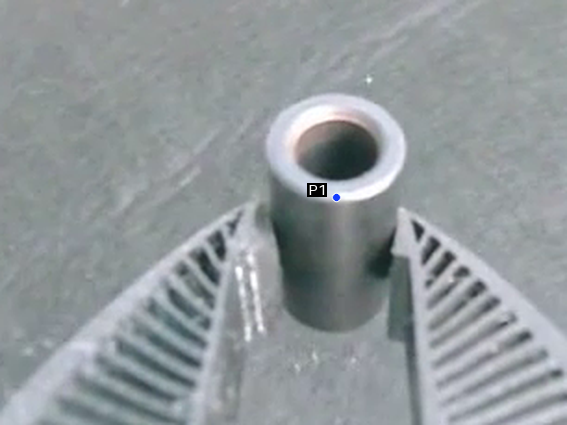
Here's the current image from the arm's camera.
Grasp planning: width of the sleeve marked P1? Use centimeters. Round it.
2 centimetres
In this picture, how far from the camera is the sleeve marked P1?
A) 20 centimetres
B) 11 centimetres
B
